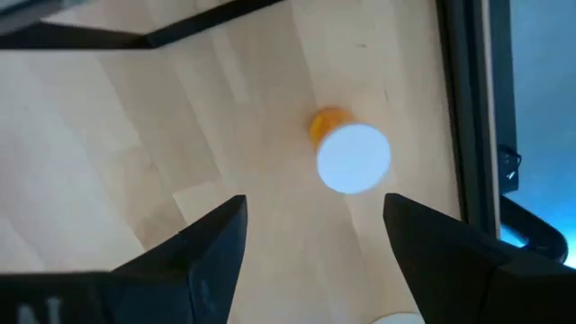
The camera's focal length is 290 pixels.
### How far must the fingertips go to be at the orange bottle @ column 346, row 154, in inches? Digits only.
2.8

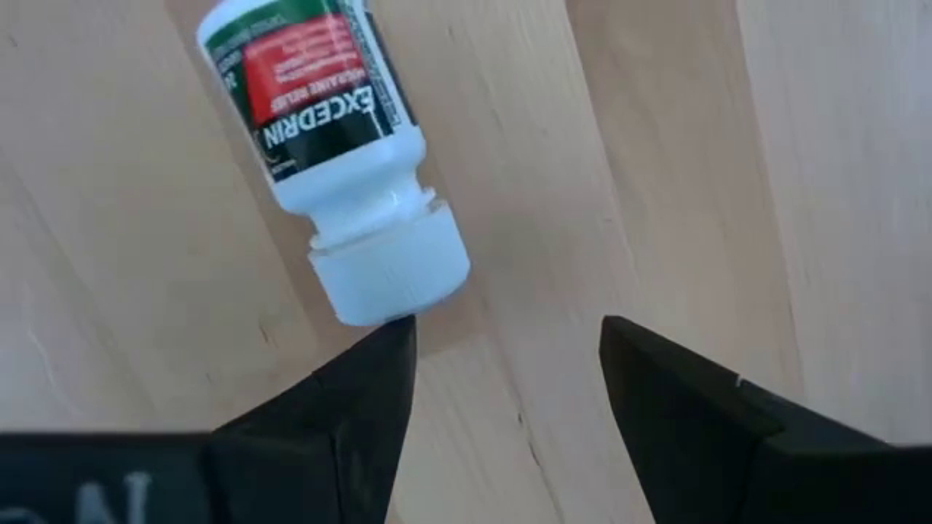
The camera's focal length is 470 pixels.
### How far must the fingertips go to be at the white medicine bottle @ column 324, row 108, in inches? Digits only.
2.5

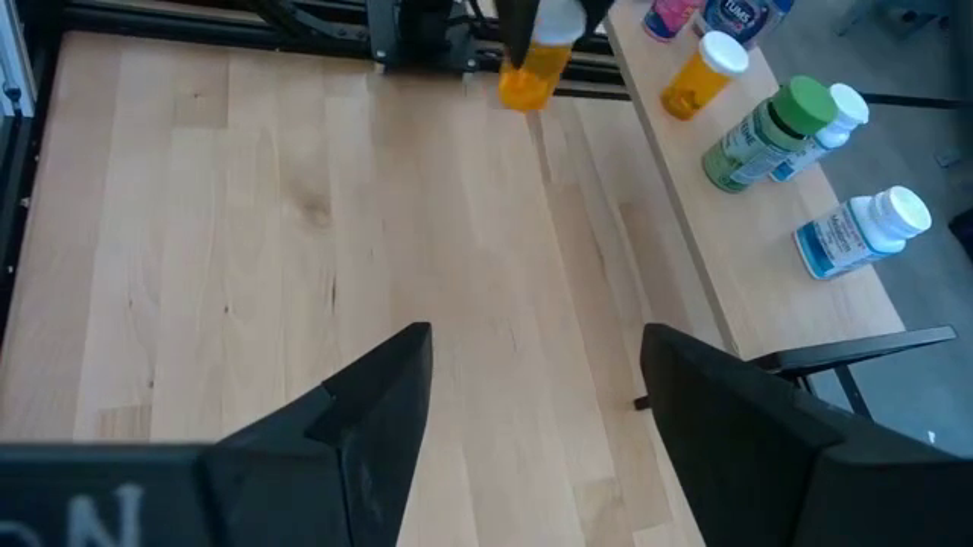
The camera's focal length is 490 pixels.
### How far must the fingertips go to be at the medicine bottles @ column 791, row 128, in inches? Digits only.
14.7

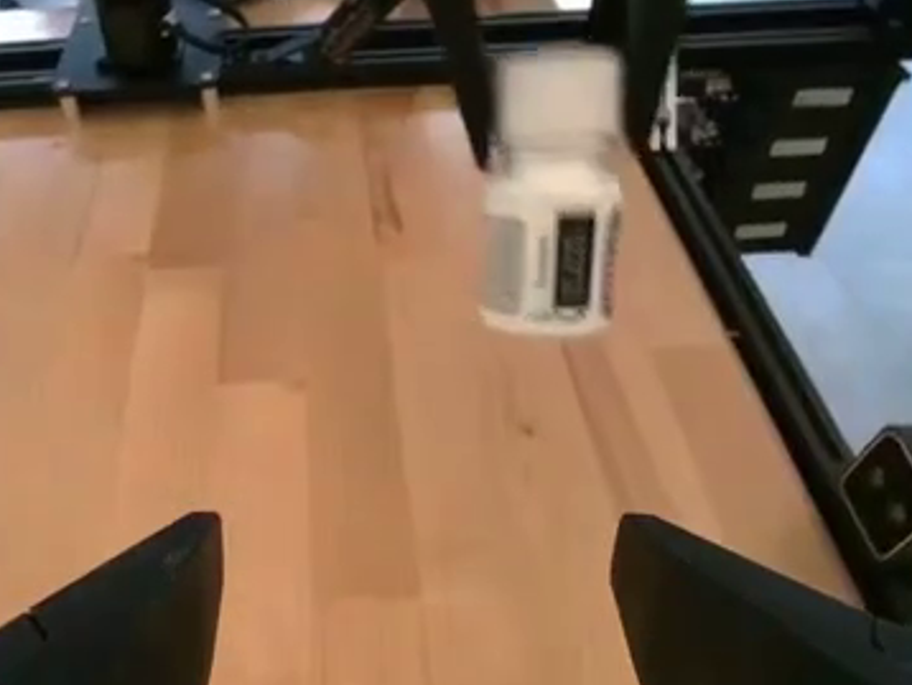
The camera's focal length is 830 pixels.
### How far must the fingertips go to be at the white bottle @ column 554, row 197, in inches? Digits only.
5.4

